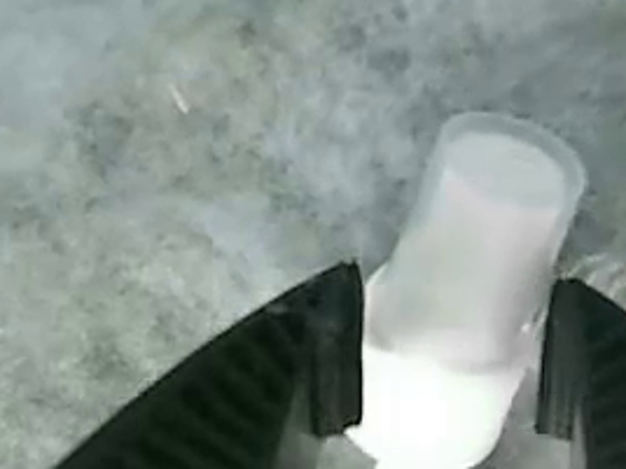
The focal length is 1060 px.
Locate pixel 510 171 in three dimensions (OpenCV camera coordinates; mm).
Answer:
(22, -7, 117)

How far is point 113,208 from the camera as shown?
13.9 centimetres

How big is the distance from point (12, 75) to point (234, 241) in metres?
0.034

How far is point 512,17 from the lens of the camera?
0.107m

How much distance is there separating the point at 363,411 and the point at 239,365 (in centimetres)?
1.9

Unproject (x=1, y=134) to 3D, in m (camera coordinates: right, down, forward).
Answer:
(-0.038, -0.012, 0.133)

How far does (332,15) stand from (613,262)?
0.048 m

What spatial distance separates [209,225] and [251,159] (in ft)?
0.045

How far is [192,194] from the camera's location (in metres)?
0.135

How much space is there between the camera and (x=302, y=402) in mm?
117

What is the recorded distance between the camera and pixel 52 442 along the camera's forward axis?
182 mm

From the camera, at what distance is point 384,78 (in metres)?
0.116

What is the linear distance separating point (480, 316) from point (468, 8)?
35mm

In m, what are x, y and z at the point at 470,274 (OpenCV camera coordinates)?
(0.018, 0.005, 0.118)

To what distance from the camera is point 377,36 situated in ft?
0.368

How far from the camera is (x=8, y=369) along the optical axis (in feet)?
0.557

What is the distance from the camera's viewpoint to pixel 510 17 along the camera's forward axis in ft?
0.352
